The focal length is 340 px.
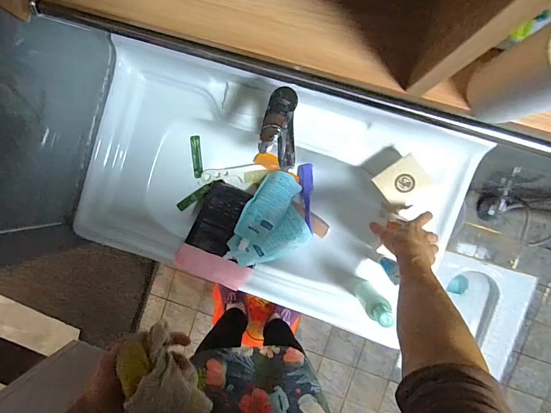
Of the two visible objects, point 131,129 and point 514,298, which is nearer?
point 131,129

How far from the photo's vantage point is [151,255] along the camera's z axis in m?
0.829

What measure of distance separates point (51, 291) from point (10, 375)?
331 millimetres

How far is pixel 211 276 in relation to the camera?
761mm

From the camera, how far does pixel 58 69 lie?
0.643 m

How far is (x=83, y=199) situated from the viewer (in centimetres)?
74.5

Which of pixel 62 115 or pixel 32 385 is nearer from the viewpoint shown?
pixel 62 115

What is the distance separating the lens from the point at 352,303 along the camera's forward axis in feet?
2.556

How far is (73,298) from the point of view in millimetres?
1412

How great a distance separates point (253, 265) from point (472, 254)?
3.773 feet

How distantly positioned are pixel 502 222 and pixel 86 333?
181.0cm

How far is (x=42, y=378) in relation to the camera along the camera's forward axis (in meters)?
1.263

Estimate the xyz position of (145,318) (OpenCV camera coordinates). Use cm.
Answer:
(-58.5, 50.3, 148.0)

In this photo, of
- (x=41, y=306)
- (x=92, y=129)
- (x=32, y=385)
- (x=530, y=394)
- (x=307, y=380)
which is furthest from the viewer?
(x=530, y=394)

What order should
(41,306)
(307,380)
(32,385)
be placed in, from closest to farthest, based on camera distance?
(307,380)
(32,385)
(41,306)

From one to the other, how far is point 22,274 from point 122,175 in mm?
917

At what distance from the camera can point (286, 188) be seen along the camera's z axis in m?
0.842

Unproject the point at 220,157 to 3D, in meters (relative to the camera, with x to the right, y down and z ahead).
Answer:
(-0.142, -0.125, 0.862)

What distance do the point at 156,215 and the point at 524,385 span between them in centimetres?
163.8

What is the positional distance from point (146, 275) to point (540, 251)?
1603 mm

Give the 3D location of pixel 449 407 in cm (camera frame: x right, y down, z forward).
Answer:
(12.8, 15.0, 27.1)

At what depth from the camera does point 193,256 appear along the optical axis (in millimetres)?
769
